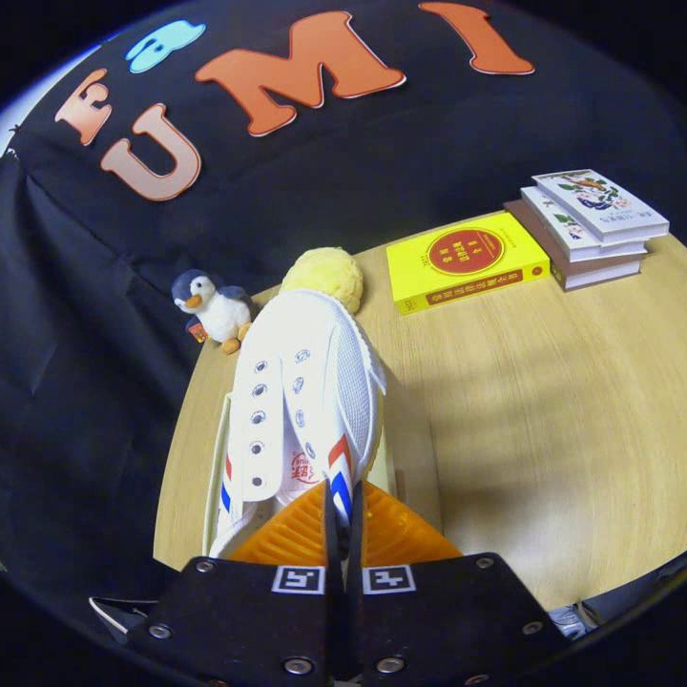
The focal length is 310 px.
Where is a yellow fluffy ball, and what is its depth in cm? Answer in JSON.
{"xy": [323, 275], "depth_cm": 51.1}
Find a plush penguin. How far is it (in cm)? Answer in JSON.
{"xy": [214, 310], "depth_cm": 63.6}
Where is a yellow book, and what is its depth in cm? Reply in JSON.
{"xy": [467, 260], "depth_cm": 47.5}
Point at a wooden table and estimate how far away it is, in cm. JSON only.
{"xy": [581, 420], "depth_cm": 28.2}
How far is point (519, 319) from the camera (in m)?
0.41
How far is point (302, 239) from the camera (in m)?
0.78
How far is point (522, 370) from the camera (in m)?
0.36
